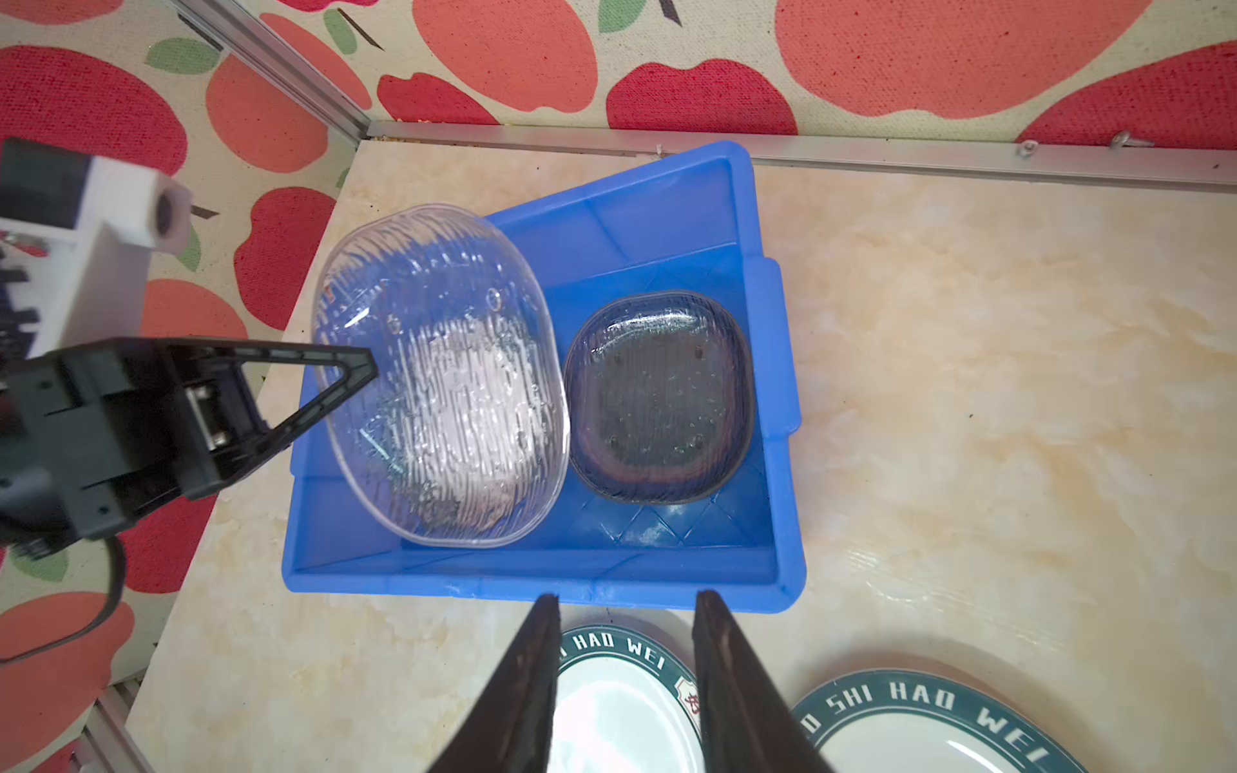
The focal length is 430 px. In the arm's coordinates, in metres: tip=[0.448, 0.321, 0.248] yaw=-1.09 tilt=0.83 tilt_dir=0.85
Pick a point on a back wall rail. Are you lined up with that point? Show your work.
Back wall rail: at (870, 156)
Where the gripper would land if lowered vertically: (741, 540)
Offset right in the image ≈ 0.122 m
Offset up in the image ≈ 0.268 m
Image right, in the arm's axes = (cos(yaw), sin(yaw)) = (cos(-1.09), sin(-1.09)) = (0.462, -0.887)
Image up, in the arm's axes = (-sin(yaw), cos(yaw)) = (0.887, 0.462)
Move = offset right × image right + offset up × image up = 0.122 × (0.462, -0.887) + 0.268 × (0.887, 0.462) = (0.294, 0.016) m
Target = tip + move = (0.448, 0.321) + (0.294, 0.016) = (0.742, 0.337) m
Distance to move = √(0.294² + 0.016²) = 0.294 m
Lined up (within 0.02 m)? 0.294 ≥ 0.02, so no
